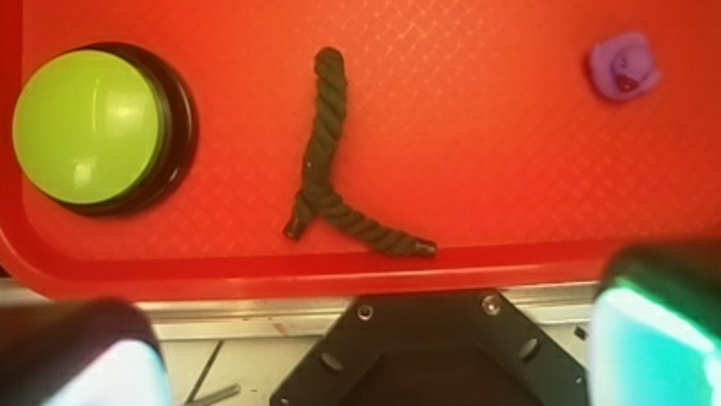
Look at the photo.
Q1. One statement says the duck is right of the image centre; another says it is left. Which should be rejected, the second or the first?
A1. the second

Q2. Which way should a virtual pan shift the view, left or right, so that the duck drifts toward the centre?
A2. right

Q3. Suppose a toy car drives from the tray at pixel (470,243) straight to the photo's right side. Does it have to cross the middle of the photo?
A3. no

Q4. Should someone behind the camera, looking the same way, grab the tray at pixel (470,243) with their right or left hand if they want to reach across their body?
A4. left

